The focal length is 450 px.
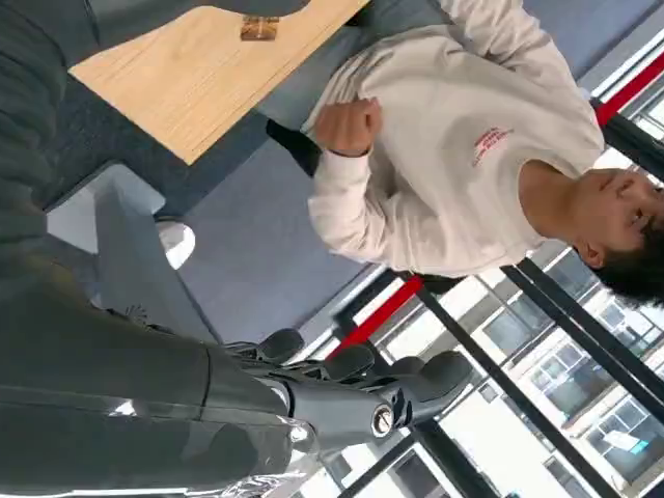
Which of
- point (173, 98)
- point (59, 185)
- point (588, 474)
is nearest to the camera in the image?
point (173, 98)

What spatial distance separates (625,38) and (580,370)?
8.228 ft

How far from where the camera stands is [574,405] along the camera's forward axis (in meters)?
2.778

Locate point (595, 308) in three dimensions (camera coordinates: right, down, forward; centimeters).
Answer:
(176.9, 40.1, 292.6)

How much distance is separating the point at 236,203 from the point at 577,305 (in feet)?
7.768

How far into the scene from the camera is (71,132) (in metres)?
1.296

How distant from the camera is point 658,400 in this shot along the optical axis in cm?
261.8

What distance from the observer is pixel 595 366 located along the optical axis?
2.814 meters

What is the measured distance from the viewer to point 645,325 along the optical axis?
2800mm

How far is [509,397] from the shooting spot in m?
2.922

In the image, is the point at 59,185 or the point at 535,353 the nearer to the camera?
the point at 59,185

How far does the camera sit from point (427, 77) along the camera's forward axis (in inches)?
32.79

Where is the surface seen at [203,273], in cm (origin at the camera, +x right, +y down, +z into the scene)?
(-61.9, 11.8, 220.3)

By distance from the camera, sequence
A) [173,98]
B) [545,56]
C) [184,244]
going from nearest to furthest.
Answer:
[173,98] → [545,56] → [184,244]

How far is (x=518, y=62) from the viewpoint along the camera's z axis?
82.4 cm

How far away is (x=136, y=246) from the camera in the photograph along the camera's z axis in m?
1.343

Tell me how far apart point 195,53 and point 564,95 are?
0.661 metres

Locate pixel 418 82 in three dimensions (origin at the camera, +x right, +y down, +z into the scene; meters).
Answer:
(0.163, -0.312, 0.835)

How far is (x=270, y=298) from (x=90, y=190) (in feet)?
4.990

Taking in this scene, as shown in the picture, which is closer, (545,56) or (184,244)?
(545,56)

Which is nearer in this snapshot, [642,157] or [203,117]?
[203,117]

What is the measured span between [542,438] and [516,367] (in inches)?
17.97

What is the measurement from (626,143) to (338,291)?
2.368 metres
